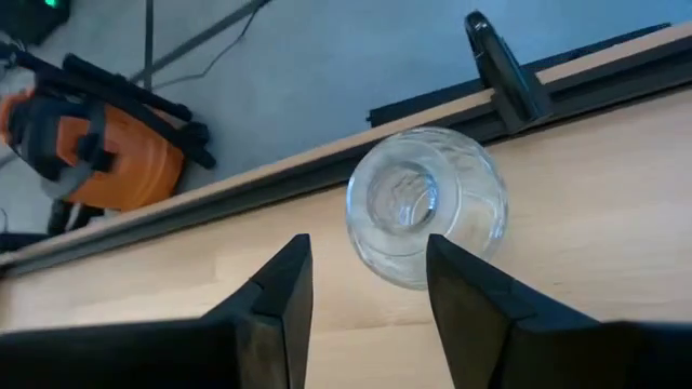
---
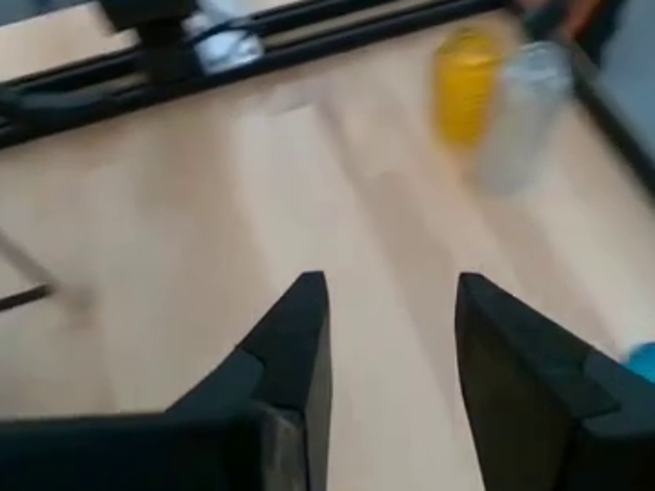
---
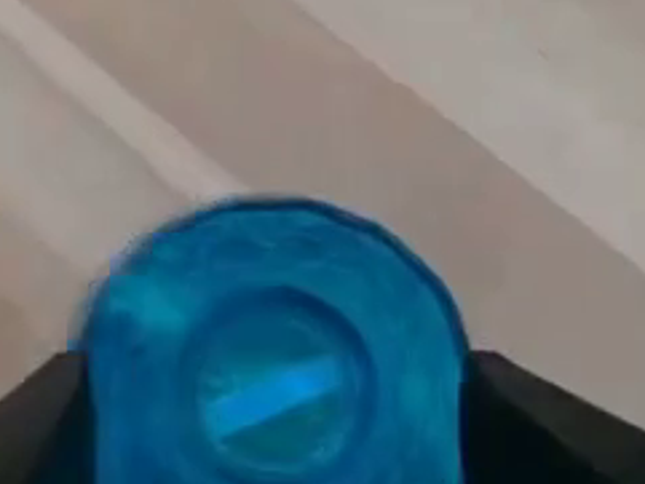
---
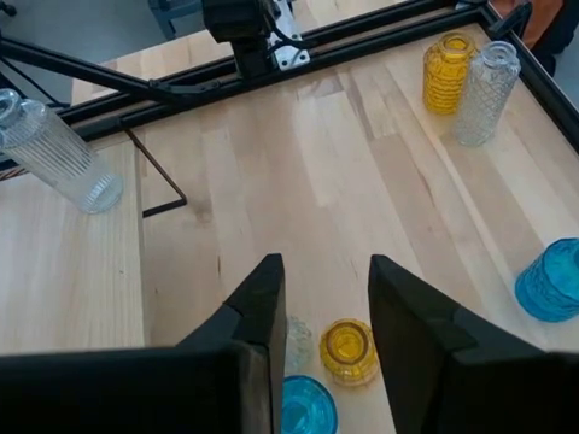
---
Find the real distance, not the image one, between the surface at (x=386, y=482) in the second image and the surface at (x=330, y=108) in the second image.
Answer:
13.7 inches
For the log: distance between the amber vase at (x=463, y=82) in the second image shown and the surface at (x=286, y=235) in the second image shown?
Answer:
7.9 inches
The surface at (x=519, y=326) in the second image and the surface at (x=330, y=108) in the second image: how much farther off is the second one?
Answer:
19.9 inches
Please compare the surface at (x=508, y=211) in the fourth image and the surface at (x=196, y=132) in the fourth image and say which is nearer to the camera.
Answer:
The surface at (x=508, y=211) in the fourth image
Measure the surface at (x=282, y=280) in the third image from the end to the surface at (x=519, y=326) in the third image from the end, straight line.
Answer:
16.6 inches
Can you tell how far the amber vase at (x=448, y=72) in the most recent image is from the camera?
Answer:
19.6 inches
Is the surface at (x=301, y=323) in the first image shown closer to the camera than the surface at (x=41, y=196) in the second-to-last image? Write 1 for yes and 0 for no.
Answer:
1
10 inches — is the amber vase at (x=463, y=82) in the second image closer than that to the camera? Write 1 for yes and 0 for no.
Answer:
0
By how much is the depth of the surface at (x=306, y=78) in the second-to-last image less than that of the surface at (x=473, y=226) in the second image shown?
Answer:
11.0 inches
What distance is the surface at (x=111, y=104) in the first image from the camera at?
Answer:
51.5 inches
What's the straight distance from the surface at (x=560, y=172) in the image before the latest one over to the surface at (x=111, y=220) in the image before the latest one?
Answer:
4.5 inches
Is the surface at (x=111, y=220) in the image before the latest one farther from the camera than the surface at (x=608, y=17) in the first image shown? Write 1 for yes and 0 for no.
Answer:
0
